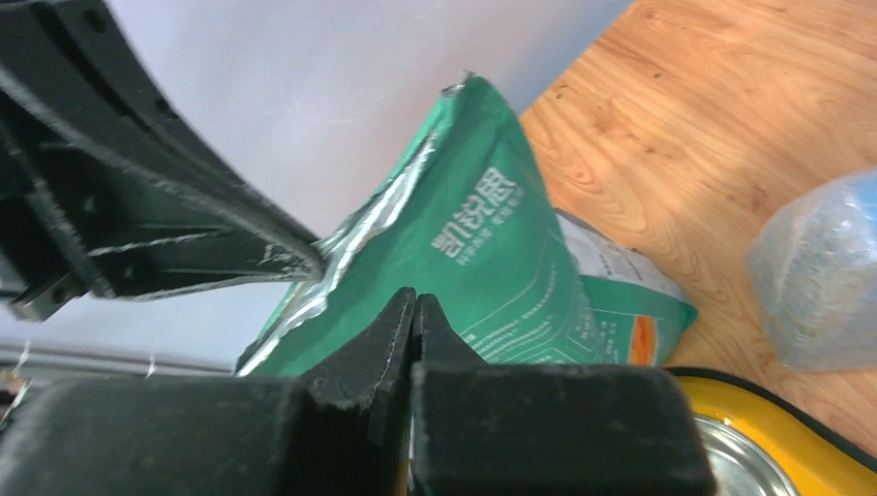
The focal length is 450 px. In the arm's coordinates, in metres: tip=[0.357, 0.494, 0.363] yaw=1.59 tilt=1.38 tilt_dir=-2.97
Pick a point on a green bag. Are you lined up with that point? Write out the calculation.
Green bag: pixel (470, 247)
Spot straight below the gripper: (491, 329)
Gap right in the image ≈ 0.008 m, after correcting for the viewing angle (in raw pixels, the point is left of the landing spot)
Gap up in the image ≈ 0.024 m
Image right, in the arm's axes = (cos(yaw), sin(yaw)) = (cos(1.59), sin(1.59)) = (-0.019, 1.000)
Image up, in the arm's axes = (-sin(yaw), cos(yaw)) = (-1.000, -0.019)
Move = gap right · image right + gap up · image up = 0.008 · (-0.019, 1.000) + 0.024 · (-1.000, -0.019) = (-0.024, 0.008) m
New position = tip + move = (0.357, 0.494) + (-0.024, 0.008) = (0.333, 0.502) m
Length of the move = √((-0.024)² + 0.008²) = 0.025 m
Lined up (within 0.02 m)? 0.025 ≥ 0.02, so no
